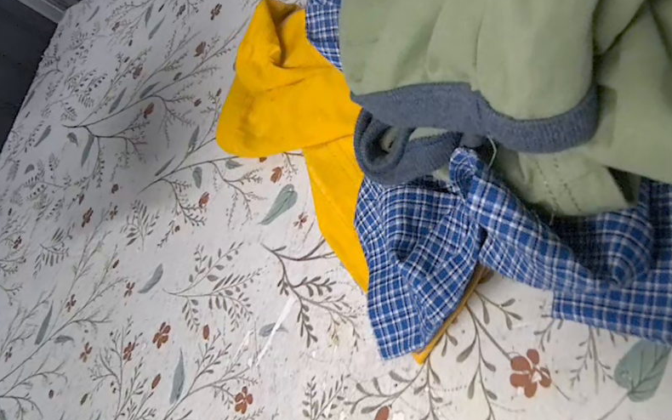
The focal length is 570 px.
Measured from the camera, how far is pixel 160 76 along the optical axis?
597 millimetres

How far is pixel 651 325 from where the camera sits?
177mm

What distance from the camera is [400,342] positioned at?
0.287m

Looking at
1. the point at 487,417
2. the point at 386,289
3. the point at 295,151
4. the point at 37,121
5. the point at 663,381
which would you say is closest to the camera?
the point at 663,381

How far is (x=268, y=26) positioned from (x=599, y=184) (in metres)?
0.308

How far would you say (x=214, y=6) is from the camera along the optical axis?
578 mm

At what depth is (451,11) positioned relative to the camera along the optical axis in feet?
0.581

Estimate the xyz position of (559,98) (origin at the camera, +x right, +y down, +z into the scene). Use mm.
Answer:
(62, -29, 148)

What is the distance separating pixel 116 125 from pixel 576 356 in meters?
0.517

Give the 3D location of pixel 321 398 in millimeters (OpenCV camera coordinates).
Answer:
(-4, 91, 317)

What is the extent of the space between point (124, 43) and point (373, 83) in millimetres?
545

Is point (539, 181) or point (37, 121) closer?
point (539, 181)

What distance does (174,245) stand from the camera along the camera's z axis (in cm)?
46.7

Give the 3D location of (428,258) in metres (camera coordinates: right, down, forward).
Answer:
(0.042, 0.019, 0.252)

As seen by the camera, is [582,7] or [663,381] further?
[663,381]

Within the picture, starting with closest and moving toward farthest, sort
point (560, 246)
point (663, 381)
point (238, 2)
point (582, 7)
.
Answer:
point (582, 7) < point (560, 246) < point (663, 381) < point (238, 2)

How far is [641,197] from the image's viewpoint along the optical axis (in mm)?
180

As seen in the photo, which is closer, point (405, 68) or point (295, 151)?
point (405, 68)

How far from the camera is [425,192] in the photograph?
26.4 centimetres

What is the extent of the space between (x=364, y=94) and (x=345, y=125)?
0.444 feet

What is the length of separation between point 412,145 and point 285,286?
0.162 meters

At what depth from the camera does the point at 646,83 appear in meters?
0.137
